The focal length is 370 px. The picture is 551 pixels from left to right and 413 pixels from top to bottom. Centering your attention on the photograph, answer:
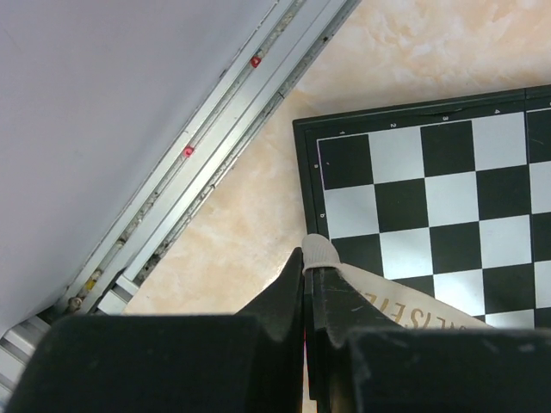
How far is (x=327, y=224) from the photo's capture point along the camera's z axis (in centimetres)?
26.5

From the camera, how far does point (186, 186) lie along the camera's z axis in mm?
328

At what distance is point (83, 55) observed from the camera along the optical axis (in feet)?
0.560

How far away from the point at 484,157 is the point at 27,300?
369mm

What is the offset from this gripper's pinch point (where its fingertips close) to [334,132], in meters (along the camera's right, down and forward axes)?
(0.026, -0.070, 0.106)

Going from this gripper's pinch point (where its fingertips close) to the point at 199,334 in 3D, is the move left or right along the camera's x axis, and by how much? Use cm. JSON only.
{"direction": "left", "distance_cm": 2.2}

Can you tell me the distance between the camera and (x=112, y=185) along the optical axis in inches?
11.81

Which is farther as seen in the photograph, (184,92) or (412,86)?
(184,92)

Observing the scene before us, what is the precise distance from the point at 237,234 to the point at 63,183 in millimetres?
121

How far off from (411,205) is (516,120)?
91 mm

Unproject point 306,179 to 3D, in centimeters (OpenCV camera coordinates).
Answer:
(2.2, -1.9, 26.1)

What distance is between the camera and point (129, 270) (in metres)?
0.334

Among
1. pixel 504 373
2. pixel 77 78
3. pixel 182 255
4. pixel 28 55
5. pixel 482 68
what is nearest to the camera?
pixel 504 373

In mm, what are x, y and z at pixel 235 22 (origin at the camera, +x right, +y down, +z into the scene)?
(-28, -132, 269)

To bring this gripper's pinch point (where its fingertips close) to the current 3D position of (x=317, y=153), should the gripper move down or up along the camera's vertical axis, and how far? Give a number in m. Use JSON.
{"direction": "up", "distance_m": 0.056}

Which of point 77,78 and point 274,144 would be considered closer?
point 77,78

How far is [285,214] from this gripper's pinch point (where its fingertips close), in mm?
141

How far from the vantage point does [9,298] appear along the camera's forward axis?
286mm

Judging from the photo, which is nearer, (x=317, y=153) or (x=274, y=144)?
(x=317, y=153)

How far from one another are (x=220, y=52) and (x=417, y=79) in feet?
0.490

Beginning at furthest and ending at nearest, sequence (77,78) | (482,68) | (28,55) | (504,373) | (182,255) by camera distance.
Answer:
(182,255)
(482,68)
(77,78)
(28,55)
(504,373)

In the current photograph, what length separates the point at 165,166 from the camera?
0.343 meters

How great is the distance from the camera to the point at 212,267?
0.996 feet

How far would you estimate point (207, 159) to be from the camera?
0.323 meters

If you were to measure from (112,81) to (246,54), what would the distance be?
133mm

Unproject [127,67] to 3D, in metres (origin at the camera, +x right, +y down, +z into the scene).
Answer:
(-0.078, -0.074, 0.205)

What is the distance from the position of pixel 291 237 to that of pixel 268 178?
4.9 centimetres
